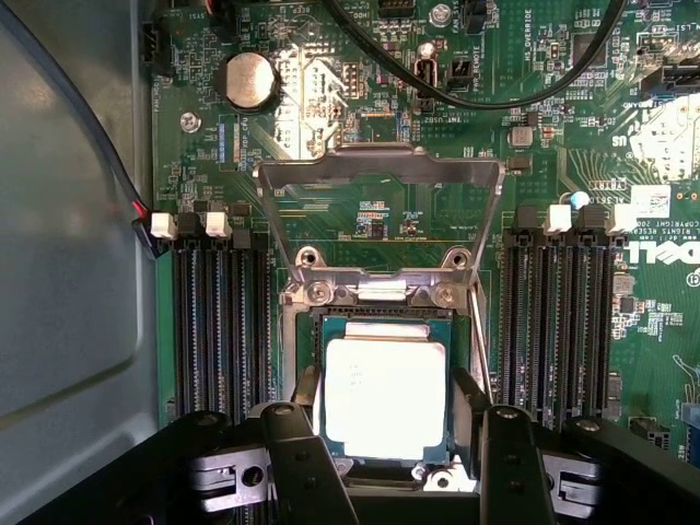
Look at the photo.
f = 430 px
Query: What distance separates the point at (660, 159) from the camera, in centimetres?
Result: 15.0 centimetres
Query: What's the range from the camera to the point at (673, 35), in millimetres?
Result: 147 millimetres
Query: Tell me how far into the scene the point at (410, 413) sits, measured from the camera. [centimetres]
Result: 14.4 centimetres
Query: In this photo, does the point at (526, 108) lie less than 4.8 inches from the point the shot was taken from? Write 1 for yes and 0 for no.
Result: 0
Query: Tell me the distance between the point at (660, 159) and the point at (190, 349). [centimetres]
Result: 18.7 centimetres
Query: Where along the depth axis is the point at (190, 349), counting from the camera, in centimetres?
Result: 16.9 centimetres
